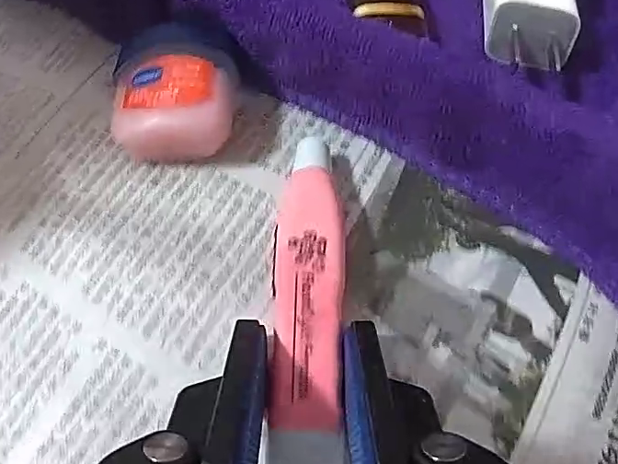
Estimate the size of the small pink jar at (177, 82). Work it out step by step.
Physical span ≈ 3.5 cm
Opposite edges: (168, 163), (183, 35)
Span in the image = √((183 − 168)² + (163 − 35)²) = 129 px
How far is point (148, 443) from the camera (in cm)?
7.8
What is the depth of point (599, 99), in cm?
16.0
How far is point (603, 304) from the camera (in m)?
0.130
